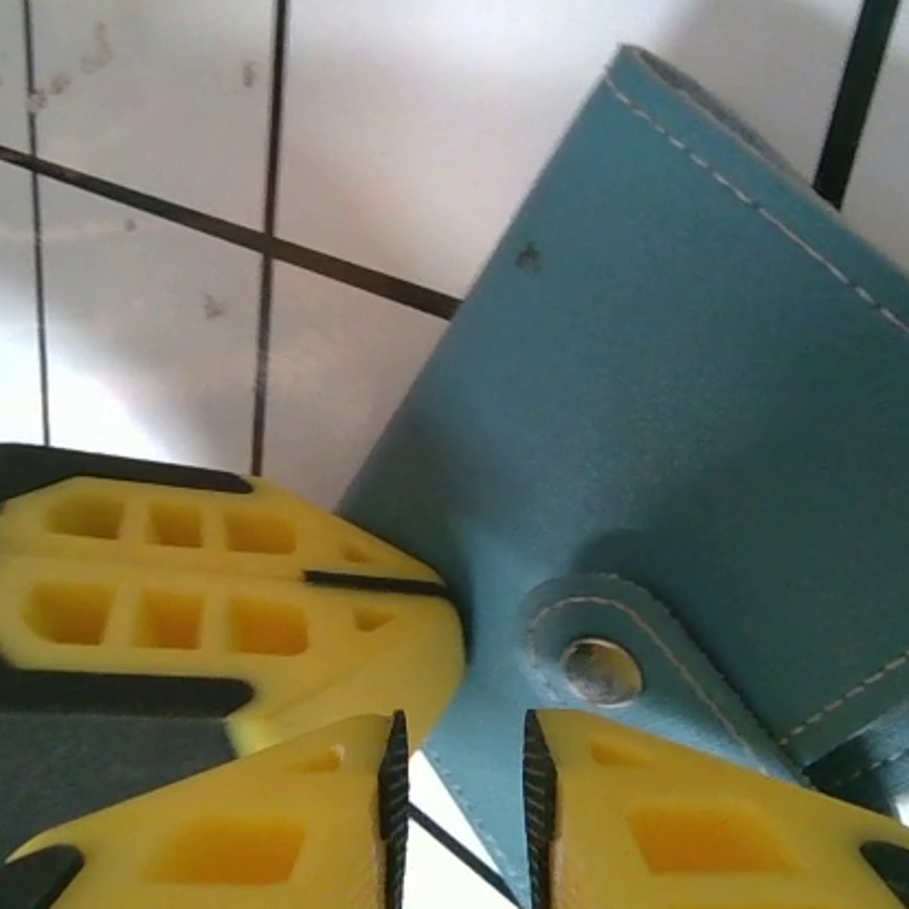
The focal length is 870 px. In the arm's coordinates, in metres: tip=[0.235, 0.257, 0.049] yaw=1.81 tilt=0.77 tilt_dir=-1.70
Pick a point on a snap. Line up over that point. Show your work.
Snap: pixel (600, 666)
Spot straight below the gripper: (560, 696)
Offset right in the image ≈ 0.006 m
Offset up in the image ≈ 0.006 m
Image right, in the arm's axes = (cos(yaw), sin(yaw)) = (cos(1.81), sin(1.81)) = (-0.237, 0.972)
Image up, in the arm's axes = (-sin(yaw), cos(yaw)) = (-0.972, -0.237)
Move = offset right · image right + offset up · image up = 0.006 · (-0.237, 0.972) + 0.006 · (-0.972, -0.237) = (-0.007, 0.004) m
Target = tip + move = (0.235, 0.257) + (-0.007, 0.004) = (0.228, 0.261) m
Length of the move = √((-0.007)² + 0.004²) = 0.008 m
Lined up already (within 0.02 m)? 0.008 < 0.02, so yes
